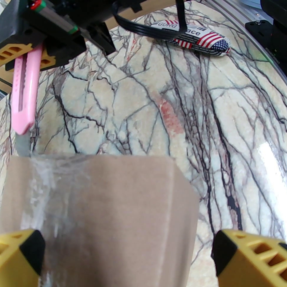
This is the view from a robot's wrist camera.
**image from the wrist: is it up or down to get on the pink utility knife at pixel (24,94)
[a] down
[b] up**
b

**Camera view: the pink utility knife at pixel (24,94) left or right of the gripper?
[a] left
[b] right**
a

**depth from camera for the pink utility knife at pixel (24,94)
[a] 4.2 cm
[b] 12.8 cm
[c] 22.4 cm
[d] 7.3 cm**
b

